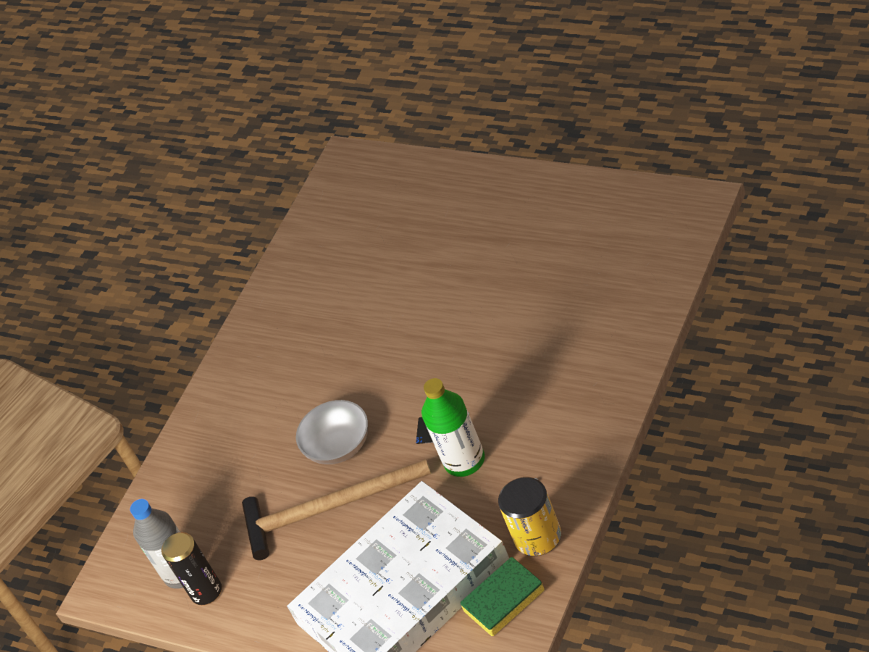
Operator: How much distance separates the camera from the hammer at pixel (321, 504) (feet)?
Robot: 10.1
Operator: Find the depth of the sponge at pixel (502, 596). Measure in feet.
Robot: 9.4
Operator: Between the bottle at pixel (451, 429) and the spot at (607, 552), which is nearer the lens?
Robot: bottle at pixel (451, 429)
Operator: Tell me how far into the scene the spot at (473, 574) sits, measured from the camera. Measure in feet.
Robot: 9.5
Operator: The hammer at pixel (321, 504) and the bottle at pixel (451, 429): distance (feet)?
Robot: 0.8
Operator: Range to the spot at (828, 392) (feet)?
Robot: 13.6
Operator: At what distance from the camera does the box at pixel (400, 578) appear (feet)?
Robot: 9.6
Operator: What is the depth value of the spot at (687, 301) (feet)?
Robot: 10.4
